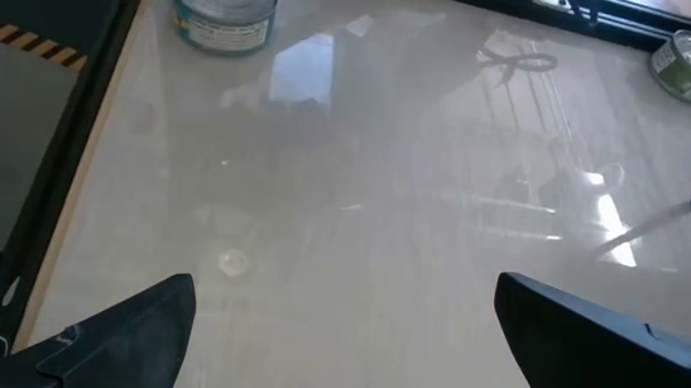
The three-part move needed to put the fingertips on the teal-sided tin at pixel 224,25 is three inches left, four inches up and ten inches forward.
